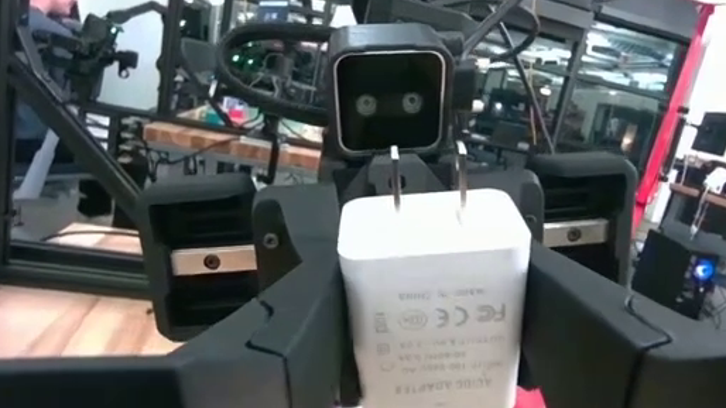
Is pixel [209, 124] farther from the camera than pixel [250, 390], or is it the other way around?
Pixel [209, 124].
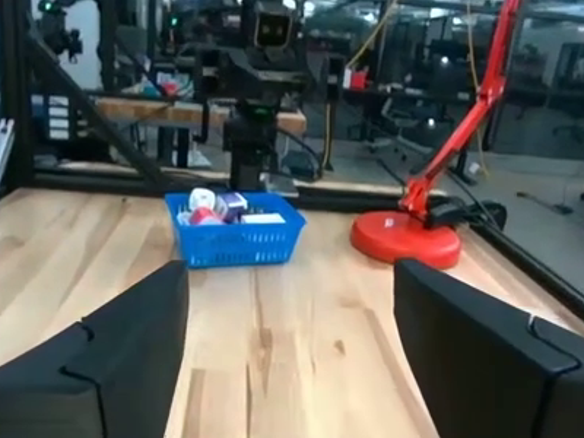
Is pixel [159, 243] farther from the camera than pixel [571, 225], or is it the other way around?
Pixel [571, 225].
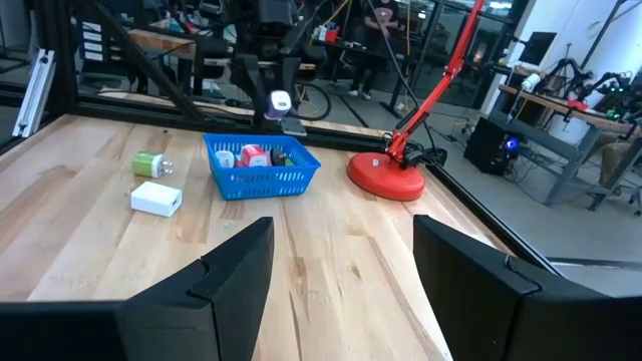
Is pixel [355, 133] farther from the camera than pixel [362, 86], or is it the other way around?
Pixel [362, 86].
